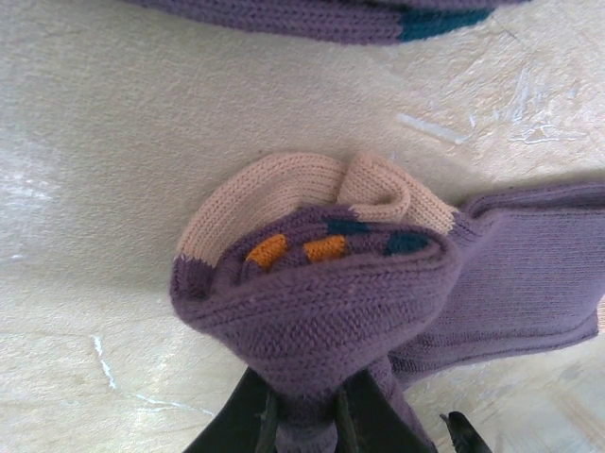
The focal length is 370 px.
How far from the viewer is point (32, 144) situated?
70 mm

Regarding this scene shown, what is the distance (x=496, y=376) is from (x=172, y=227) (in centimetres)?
18.6

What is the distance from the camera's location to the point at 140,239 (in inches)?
3.42

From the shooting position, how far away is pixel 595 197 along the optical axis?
0.129 metres

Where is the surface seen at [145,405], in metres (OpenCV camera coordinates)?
(-0.049, 0.058, 0.116)

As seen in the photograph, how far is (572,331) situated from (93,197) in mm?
188

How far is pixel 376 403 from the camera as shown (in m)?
0.061

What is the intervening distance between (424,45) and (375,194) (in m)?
0.037

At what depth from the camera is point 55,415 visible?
0.348 feet

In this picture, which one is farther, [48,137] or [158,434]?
[158,434]

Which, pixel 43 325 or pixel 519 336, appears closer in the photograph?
pixel 43 325

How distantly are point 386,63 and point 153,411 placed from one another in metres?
0.124

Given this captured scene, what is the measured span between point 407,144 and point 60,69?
79mm

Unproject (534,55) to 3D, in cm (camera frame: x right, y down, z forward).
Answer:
(6.2, -4.5, 9.7)

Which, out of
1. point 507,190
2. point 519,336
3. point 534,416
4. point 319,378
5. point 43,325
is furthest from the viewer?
point 534,416

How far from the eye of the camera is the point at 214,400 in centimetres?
12.6

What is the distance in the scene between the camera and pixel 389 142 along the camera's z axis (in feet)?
0.314

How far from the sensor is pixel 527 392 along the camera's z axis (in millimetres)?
215

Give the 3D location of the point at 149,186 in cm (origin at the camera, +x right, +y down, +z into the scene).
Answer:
(-3.3, -0.8, 8.1)

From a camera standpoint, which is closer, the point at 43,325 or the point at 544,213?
the point at 43,325

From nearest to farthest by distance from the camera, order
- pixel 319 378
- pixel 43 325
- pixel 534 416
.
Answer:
pixel 319 378
pixel 43 325
pixel 534 416

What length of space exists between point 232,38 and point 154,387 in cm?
10.2

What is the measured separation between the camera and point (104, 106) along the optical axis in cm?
7.0
